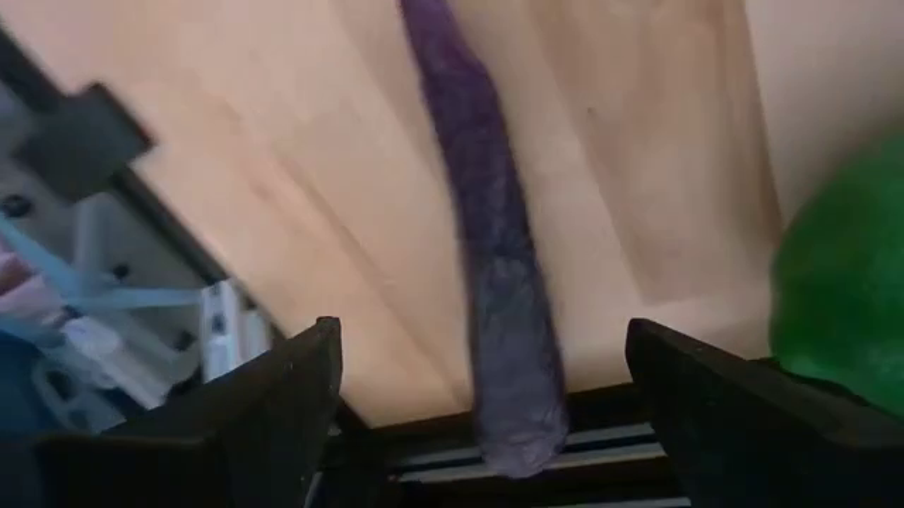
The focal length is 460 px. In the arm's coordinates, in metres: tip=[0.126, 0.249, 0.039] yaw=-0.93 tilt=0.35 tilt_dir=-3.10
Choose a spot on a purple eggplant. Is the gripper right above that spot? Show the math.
Purple eggplant: pixel (516, 361)
Spot straight below the gripper: (508, 246)
Gap right in the picture ≈ 0.007 m
Gap up in the picture ≈ -0.039 m
Picture right, in the arm's axes = (cos(yaw), sin(yaw)) = (cos(-0.93), sin(-0.93)) = (0.598, -0.802)
Picture up, in the arm's axes = (-sin(yaw), cos(yaw)) = (0.802, 0.598)
Move = gap right · picture right + gap up · picture up = 0.007 · (0.598, -0.802) + (-0.039) · (0.802, 0.598) = (-0.027, -0.029) m
New position = tip + move = (0.126, 0.249) + (-0.027, -0.029) = (0.099, 0.220) m
Length of the move = √((-0.027)² + (-0.029)²) = 0.040 m
Lined up (within 0.02 m)? 0.040 ≥ 0.02, so no
